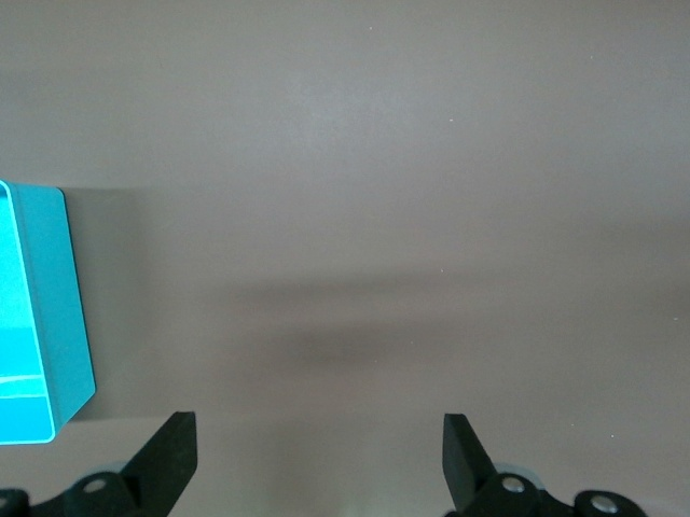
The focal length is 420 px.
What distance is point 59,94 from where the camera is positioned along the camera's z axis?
0.529 m

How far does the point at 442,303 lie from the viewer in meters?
0.584

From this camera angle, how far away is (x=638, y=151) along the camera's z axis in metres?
0.539

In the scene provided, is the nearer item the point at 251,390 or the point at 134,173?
the point at 134,173

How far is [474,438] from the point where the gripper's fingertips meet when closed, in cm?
6.1

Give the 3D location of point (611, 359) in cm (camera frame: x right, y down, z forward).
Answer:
(38.1, 13.9, 59.9)

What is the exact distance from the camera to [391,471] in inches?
25.20

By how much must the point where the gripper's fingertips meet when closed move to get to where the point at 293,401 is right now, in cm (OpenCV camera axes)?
(-7.0, 14.2, 45.2)

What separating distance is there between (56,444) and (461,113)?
2.506 ft

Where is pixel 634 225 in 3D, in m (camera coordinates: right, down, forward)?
(0.386, -0.051, 0.559)

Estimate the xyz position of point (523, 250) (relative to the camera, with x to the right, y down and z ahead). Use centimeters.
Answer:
(23.8, -1.7, 56.7)

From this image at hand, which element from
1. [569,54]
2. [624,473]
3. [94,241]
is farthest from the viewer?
[624,473]

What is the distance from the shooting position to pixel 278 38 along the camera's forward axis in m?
0.514

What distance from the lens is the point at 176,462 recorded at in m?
0.133

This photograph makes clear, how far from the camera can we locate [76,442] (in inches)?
24.99

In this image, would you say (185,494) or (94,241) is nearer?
(94,241)

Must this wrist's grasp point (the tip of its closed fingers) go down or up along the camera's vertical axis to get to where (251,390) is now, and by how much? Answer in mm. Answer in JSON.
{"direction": "down", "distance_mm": 125}

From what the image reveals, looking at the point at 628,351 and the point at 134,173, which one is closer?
the point at 134,173

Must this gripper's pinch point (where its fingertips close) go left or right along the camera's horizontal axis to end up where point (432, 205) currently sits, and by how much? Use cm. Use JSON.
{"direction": "right", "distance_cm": 12.3}

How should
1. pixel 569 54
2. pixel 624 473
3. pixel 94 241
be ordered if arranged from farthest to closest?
pixel 624 473, pixel 94 241, pixel 569 54

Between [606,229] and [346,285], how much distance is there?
1.182ft

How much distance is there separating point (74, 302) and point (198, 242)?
189mm

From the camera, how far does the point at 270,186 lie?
552 mm

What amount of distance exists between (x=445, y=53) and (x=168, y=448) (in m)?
0.533

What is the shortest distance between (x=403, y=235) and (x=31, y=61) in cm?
52.2

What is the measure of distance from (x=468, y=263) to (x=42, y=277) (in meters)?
0.540

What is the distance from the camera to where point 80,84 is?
0.526 meters
